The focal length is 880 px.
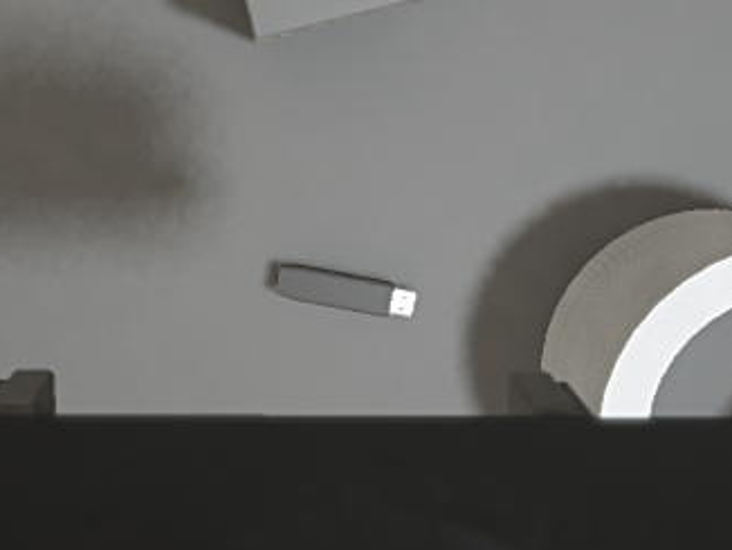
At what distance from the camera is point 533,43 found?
10.37 inches

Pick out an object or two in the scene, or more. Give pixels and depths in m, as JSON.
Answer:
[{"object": "plug", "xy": [342, 290], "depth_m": 0.269}]

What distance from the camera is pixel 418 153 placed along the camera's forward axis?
0.267 meters

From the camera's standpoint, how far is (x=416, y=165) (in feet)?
0.880

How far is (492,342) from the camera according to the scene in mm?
285

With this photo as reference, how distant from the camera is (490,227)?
0.276m

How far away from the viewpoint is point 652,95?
27.2cm

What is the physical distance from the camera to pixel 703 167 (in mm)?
279

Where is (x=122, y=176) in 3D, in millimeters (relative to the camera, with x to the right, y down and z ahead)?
(-74, -30, 258)

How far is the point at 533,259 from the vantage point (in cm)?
28.0
